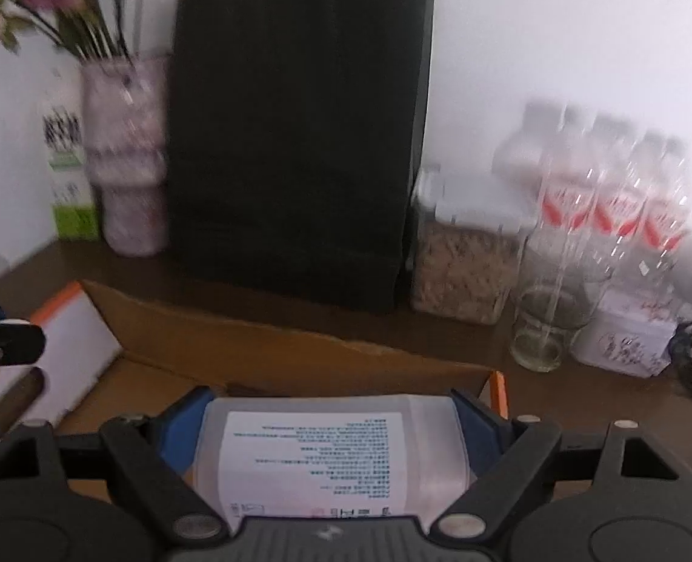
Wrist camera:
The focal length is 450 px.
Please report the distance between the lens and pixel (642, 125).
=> Approximately 39.2 cm.
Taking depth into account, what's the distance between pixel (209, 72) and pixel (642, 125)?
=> It comes to 45.6 cm.
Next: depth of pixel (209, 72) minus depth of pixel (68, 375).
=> It's 9.4 cm deeper.
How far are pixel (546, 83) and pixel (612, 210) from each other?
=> Roughly 14.8 cm in a straight line.
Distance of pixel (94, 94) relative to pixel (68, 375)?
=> Just about 30.6 cm.
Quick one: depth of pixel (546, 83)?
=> It's roughly 40.9 cm from the lens.
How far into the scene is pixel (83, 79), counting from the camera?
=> Its depth is about 40.7 cm.
